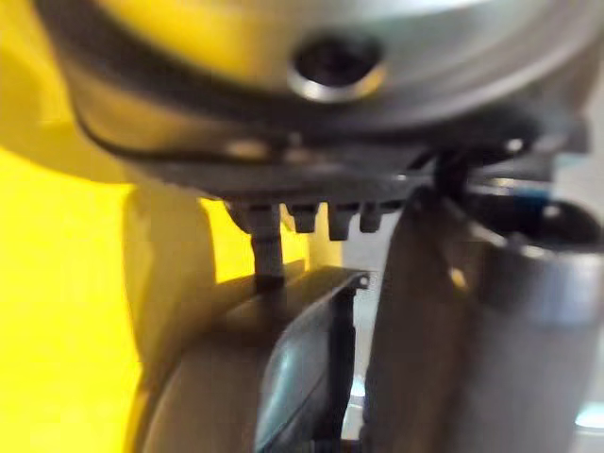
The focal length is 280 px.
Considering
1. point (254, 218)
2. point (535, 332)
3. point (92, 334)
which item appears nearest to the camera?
point (535, 332)

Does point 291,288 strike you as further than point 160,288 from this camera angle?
Yes

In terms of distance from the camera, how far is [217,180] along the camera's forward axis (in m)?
0.064

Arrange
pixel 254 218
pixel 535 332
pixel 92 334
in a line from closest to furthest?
pixel 535 332 < pixel 92 334 < pixel 254 218

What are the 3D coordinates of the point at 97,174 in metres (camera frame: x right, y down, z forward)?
(-0.053, -0.017, 0.068)

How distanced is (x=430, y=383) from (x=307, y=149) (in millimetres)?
52

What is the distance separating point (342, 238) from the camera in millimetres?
140

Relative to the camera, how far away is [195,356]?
0.285ft

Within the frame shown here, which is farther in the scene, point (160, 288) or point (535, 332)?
point (160, 288)

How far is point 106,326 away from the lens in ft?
0.238

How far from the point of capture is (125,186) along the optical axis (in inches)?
2.95

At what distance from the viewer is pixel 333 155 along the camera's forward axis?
54mm

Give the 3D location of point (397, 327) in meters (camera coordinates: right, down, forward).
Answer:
(0.018, 0.019, 0.062)

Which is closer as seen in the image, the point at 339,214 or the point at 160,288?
the point at 160,288

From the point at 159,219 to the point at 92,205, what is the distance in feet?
0.061

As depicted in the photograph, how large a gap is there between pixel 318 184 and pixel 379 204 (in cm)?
5.6

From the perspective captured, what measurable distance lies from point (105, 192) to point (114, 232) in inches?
0.41

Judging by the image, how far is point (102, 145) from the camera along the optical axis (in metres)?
0.064

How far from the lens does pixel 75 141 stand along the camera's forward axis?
0.207ft

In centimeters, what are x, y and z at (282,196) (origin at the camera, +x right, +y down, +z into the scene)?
(-0.8, -1.2, 7.2)

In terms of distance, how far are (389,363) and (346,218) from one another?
7.3 centimetres

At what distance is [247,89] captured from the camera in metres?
0.045
